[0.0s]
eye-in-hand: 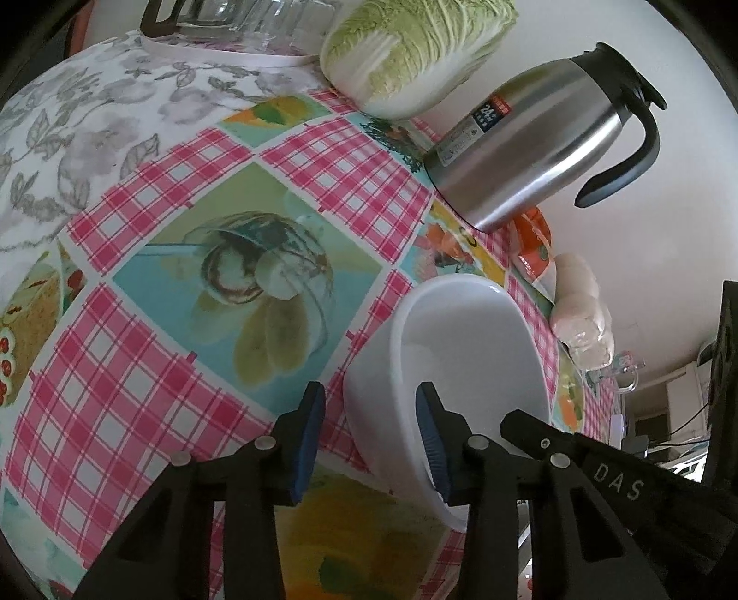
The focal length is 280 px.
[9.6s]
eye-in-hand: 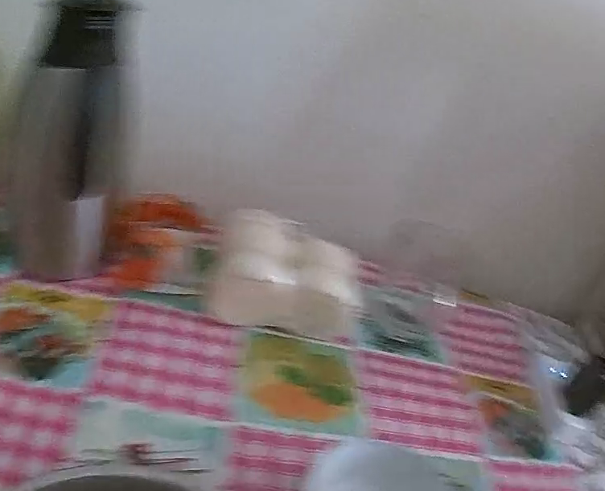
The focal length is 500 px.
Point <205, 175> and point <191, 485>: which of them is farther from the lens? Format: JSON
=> {"result": "point <205, 175>"}
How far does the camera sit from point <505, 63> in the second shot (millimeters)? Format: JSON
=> {"result_mm": 566}
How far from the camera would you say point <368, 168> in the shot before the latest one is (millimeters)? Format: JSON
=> {"result_mm": 213}
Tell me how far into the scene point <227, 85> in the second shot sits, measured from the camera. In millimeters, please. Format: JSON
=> {"result_mm": 572}
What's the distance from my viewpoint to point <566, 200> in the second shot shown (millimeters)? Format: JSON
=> {"result_mm": 658}
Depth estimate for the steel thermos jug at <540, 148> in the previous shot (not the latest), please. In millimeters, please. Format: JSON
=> {"result_mm": 192}
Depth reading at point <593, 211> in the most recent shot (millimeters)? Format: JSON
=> {"result_mm": 666}
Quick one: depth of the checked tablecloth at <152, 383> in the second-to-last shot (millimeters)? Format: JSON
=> {"result_mm": 92}
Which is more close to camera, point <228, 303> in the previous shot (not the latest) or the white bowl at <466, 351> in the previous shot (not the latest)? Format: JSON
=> {"result": "point <228, 303> in the previous shot (not the latest)"}
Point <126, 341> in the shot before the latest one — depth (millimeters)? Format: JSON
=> {"result_mm": 89}
